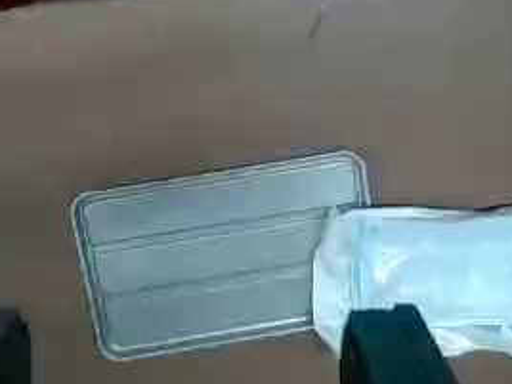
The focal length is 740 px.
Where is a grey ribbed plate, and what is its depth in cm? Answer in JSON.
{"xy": [193, 260], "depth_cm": 60.0}
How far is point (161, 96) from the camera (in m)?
0.58
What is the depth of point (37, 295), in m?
0.61
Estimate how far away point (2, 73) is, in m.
0.58
